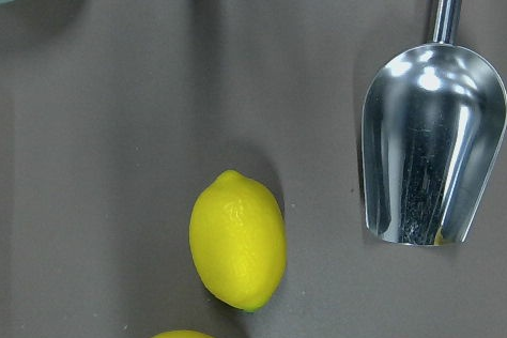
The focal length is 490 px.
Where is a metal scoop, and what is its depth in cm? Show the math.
Position in the image: (434, 112)
Opposite edges: (391, 60), (506, 98)
Span in the image = sqrt((506 - 391)^2 + (98 - 60)^2) = 121 px
Real span: about 8.0 cm
Distance = focal length * real span / span in the image = 490 * 8.0 / 121 = 32.4 cm
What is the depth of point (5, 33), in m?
0.384
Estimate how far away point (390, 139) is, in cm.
34.6
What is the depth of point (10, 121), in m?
0.379
